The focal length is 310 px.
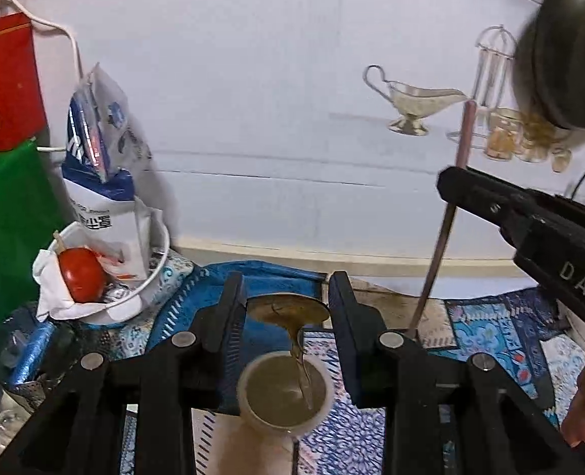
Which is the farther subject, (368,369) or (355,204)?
(355,204)

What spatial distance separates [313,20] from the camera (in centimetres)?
26.8

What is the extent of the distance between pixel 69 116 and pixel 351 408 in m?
0.456

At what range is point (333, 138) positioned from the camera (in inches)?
14.24

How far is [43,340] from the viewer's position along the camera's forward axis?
29.0 centimetres

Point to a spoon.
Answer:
(288,310)

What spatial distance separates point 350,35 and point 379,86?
0.068 meters

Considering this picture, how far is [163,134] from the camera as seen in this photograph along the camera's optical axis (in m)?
0.367

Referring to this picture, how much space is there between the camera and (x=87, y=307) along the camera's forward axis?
302mm

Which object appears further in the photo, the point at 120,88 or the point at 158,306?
the point at 158,306

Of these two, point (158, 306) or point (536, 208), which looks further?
point (158, 306)

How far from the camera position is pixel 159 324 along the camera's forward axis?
41.0cm

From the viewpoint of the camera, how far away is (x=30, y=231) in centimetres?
33.2

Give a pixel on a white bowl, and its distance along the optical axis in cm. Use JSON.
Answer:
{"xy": [152, 277], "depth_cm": 35.2}

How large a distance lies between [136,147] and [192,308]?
0.254 meters

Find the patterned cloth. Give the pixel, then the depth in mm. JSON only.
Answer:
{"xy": [339, 459], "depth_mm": 295}

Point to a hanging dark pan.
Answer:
(577, 54)

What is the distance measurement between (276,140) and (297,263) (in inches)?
7.83

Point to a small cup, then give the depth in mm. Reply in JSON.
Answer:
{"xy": [273, 404], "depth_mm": 290}

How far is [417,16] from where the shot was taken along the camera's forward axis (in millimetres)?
252

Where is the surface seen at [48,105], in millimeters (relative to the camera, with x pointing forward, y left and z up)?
(329, 370, 187)

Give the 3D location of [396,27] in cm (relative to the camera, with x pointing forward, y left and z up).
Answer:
(26.4, -11.4, 22.2)

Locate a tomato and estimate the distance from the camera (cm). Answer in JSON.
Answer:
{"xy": [81, 275], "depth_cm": 31.4}
